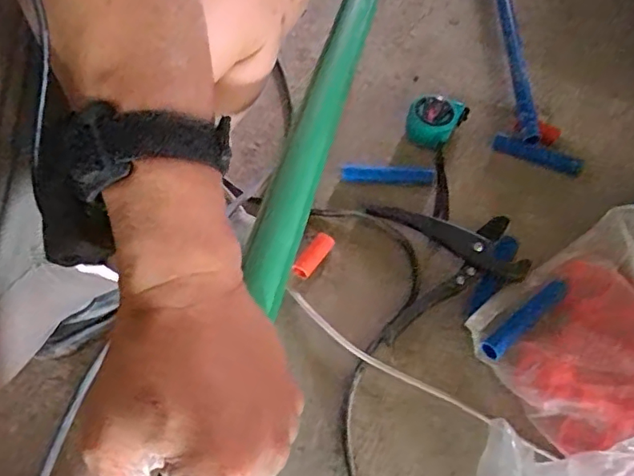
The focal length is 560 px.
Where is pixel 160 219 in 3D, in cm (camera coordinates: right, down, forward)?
(-6.6, -0.8, 23.5)

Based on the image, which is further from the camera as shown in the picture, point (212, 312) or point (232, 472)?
point (212, 312)

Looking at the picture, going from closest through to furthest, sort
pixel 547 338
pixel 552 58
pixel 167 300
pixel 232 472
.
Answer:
pixel 232 472 < pixel 167 300 < pixel 547 338 < pixel 552 58

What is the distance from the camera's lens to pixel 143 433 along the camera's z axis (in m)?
0.215

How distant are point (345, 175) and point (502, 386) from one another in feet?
0.964

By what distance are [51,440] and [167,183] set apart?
0.419 metres

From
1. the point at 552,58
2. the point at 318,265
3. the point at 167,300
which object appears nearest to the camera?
the point at 167,300

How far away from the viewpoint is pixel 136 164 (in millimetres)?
236

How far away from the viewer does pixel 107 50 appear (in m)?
0.247

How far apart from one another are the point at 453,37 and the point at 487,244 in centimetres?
38.2

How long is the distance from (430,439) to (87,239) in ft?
1.238

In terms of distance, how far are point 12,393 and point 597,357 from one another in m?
0.563

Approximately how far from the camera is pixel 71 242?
0.878 feet

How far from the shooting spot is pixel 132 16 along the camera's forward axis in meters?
0.251

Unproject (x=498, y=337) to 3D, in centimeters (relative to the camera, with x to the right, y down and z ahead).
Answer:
(17.1, 9.4, 52.9)

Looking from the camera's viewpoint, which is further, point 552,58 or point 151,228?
point 552,58

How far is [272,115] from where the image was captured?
0.747m

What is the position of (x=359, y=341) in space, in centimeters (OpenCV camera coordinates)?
(4.3, 10.5, 56.7)

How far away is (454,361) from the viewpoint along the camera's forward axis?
0.557m

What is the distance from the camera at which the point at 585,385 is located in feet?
1.581

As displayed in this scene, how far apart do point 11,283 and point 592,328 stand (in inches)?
19.12

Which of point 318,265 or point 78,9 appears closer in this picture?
point 78,9

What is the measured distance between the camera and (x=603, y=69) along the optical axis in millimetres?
801
